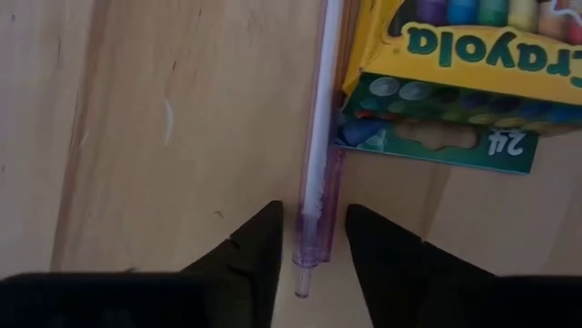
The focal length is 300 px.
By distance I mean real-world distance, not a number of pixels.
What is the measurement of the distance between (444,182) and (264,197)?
0.069 meters

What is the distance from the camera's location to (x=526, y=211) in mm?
114

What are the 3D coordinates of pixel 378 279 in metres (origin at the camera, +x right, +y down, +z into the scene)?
(0.023, 0.030, 0.078)

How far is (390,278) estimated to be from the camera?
2.81 inches

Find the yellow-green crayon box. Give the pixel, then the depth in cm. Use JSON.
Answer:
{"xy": [455, 83], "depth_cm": 7.9}

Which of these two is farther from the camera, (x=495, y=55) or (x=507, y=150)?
(x=507, y=150)

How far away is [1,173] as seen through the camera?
0.368ft

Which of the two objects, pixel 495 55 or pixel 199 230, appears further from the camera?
pixel 199 230

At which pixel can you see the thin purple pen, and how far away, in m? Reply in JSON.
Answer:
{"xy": [318, 155], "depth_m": 0.108}

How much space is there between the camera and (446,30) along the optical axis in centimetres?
7.8

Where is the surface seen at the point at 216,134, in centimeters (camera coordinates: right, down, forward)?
(-2.9, -1.2, 11.0)

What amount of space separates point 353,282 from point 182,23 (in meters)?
0.118

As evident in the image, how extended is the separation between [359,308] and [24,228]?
0.138 metres

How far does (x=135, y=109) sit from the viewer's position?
0.109 m

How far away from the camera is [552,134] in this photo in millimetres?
99

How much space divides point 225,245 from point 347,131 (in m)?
0.059

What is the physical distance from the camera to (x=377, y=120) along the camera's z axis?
0.105m

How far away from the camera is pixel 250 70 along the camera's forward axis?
10.7cm
